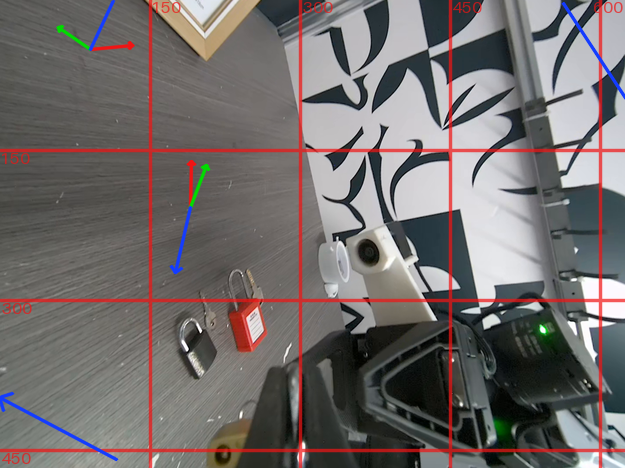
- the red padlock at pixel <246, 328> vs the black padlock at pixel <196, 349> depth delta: 6.4 centimeters
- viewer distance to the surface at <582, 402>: 21.2 centimeters
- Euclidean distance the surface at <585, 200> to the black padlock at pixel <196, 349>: 71.0 centimeters
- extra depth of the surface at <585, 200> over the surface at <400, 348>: 40.8 centimeters
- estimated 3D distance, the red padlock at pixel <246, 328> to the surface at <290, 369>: 25.6 centimeters
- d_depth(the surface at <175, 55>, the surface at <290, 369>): 22.1 centimeters
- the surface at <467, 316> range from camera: 69.3 centimeters
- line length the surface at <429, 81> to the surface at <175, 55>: 52.8 centimeters
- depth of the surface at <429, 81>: 63.5 centimeters
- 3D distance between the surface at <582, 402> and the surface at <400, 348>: 13.5 centimeters
